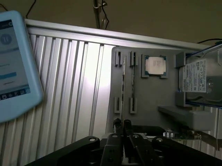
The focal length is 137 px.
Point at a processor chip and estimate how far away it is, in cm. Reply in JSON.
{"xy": [155, 66], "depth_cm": 32.0}
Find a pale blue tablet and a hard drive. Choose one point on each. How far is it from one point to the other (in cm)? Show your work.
Pale blue tablet: pixel (14, 62), depth ≈ 28.6 cm
Hard drive: pixel (197, 81), depth ≈ 26.2 cm
Gap in the image plane ≈ 37.6 cm
Depth gap = 28.6 - 26.2 = 2.4 cm
Distance = sqrt(gap in the image plane^2 + depth gap^2) = sqrt(37.6^2 + 2.4^2) = 37.7 cm
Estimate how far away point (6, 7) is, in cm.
115.8
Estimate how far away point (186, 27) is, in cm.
124.7
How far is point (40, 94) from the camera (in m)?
0.29
